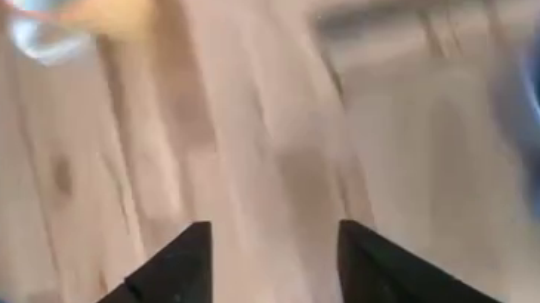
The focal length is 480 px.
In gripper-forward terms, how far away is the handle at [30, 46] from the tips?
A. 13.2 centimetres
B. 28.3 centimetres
B.
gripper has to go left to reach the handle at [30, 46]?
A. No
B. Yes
B.
